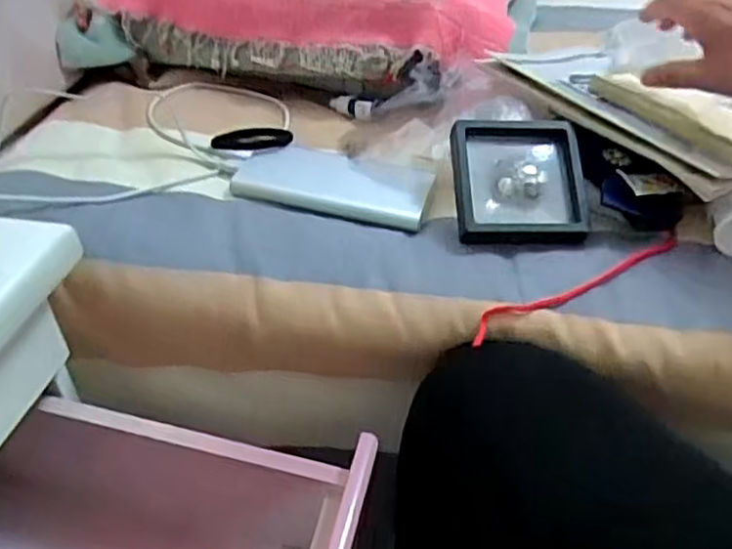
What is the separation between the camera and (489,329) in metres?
0.431

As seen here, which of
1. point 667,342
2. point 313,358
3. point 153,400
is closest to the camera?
point 667,342

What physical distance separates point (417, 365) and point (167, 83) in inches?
14.72

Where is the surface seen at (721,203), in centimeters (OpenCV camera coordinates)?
(23.3, -4.6, 44.9)

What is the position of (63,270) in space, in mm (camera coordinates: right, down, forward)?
(-190, -3, 430)

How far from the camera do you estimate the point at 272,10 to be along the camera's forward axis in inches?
23.81

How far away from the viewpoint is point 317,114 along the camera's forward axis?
62.4cm

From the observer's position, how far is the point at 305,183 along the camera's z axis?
1.700 ft

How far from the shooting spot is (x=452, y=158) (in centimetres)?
49.8

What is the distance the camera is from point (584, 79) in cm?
55.6

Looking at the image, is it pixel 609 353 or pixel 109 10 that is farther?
pixel 109 10

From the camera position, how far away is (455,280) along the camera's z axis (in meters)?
0.451

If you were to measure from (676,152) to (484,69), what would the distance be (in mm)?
171

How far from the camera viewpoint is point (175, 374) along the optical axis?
0.498 m

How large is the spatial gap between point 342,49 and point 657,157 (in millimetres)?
282

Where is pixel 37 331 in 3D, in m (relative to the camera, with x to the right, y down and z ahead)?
(-0.211, 0.037, 0.441)

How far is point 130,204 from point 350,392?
20.8 cm

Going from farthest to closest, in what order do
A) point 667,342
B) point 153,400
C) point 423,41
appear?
point 423,41 > point 153,400 > point 667,342

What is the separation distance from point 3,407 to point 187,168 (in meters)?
0.214

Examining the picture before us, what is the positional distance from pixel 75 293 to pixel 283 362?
146 mm

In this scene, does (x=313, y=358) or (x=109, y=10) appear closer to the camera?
(x=313, y=358)

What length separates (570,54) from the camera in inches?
23.60

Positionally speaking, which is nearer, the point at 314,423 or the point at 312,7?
the point at 314,423
